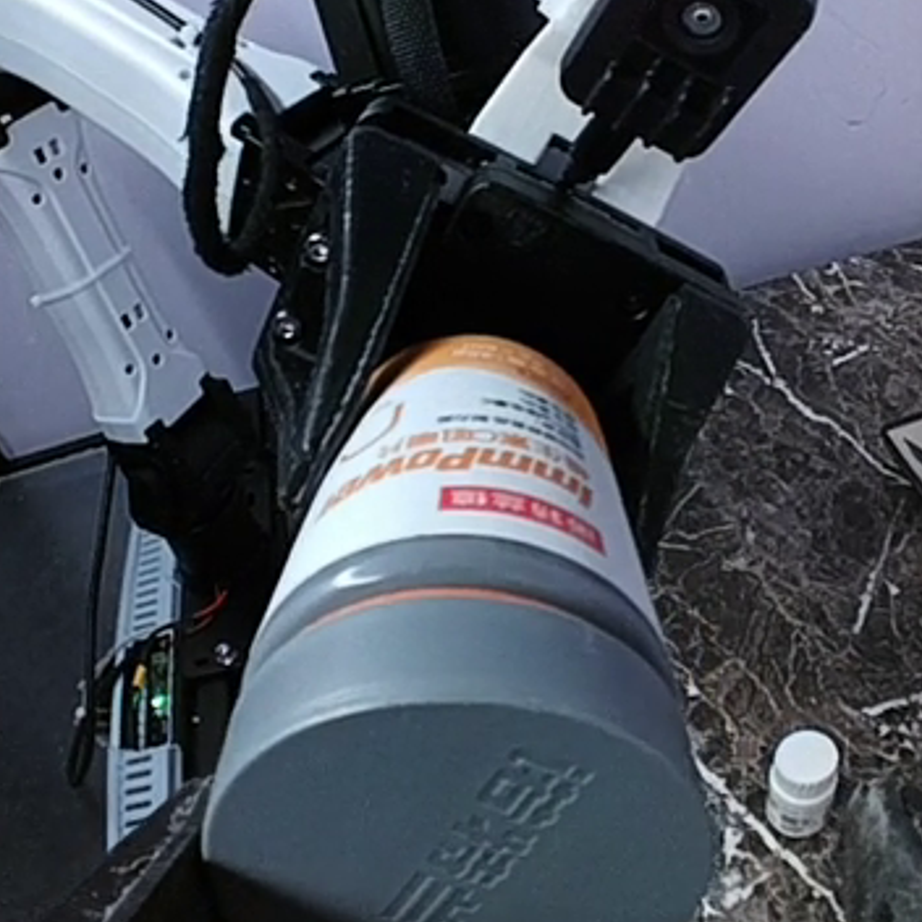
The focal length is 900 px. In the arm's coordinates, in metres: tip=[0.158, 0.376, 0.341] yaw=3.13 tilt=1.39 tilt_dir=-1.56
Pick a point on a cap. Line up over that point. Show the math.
Cap: at (810, 760)
Going straight down, the gripper lands at: (547, 832)
Error right in the image ≈ 0.085 m
Error up in the image ≈ 0.152 m
Image right, in the arm's axes = (cos(yaw), sin(yaw)) = (cos(3.13), sin(3.13)) = (-1.000, 0.012)
Image up, in the arm's axes = (-sin(yaw), cos(yaw)) = (-0.012, -1.000)
Move = error right * image right + error up * image up = 0.085 * (-1.000, 0.012) + 0.152 * (-0.012, -1.000) = (-0.087, -0.151) m
New position = tip + move = (0.158, 0.376) + (-0.087, -0.151) = (0.071, 0.225) m
Length of the move = sqrt((-0.087)^2 + (-0.151)^2) = 0.174 m
Lined up before the move (within 0.02 m)? 0.174 >= 0.02, so no
